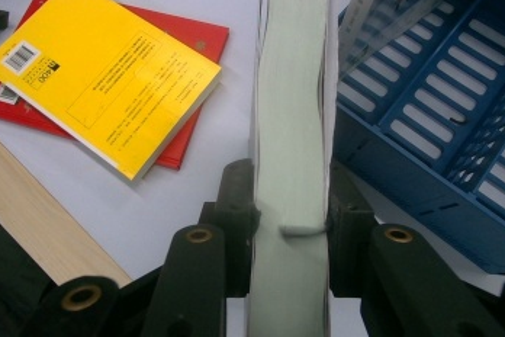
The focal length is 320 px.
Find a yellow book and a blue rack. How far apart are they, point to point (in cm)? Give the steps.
Yellow book: pixel (111, 77), depth ≈ 32.7 cm
Blue rack: pixel (447, 134), depth ≈ 33.0 cm
Difference in the image plane ≈ 35.7 cm
Depth difference = 33.0 - 32.7 = 0.3 cm
Straight-line distance = sqrt(difference in the image plane^2 + depth difference^2) = sqrt(35.7^2 + 0.3^2) = 35.7 cm
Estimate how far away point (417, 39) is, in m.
0.360
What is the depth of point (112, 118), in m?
0.316
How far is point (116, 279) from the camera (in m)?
0.307
